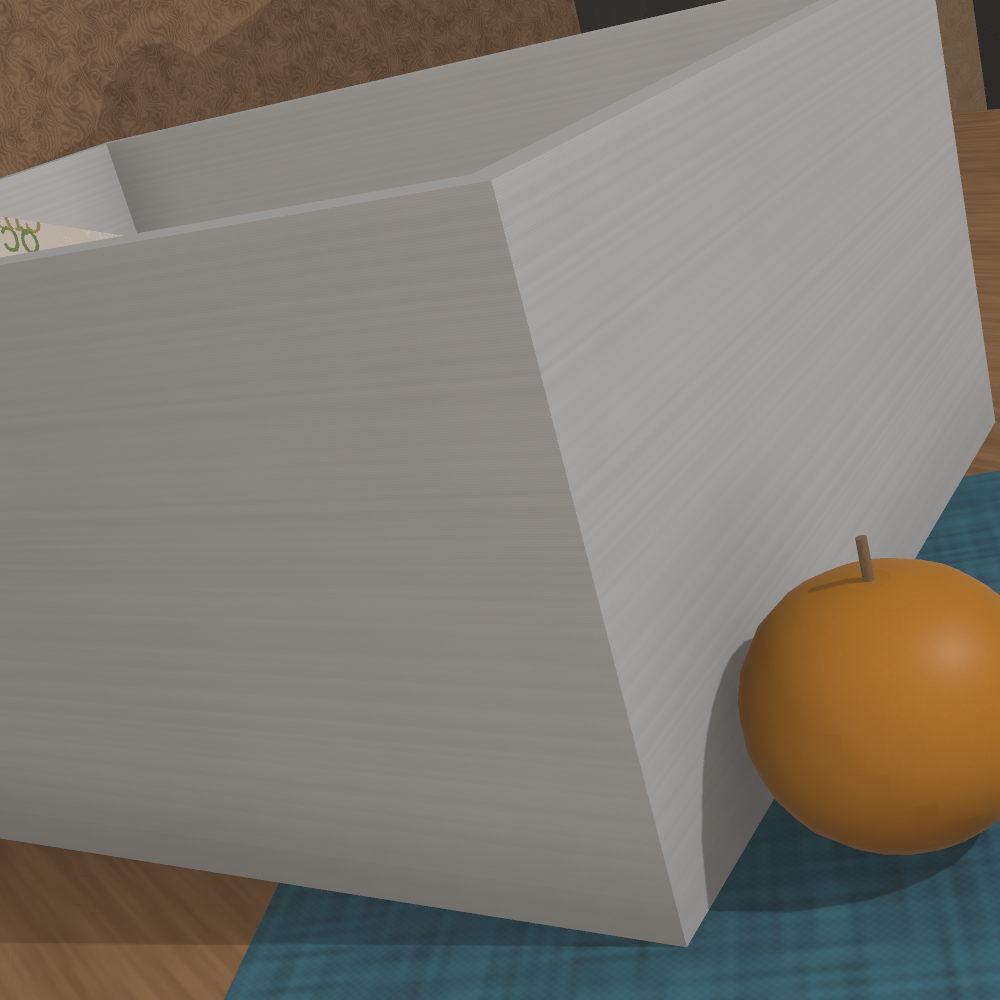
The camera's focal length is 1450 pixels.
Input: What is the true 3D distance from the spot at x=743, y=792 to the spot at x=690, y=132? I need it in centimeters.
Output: 15.4
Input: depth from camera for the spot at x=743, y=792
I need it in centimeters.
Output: 34.3
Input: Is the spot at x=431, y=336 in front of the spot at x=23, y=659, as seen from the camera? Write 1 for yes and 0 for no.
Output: 1
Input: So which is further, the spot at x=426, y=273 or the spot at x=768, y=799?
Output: spot at x=768, y=799
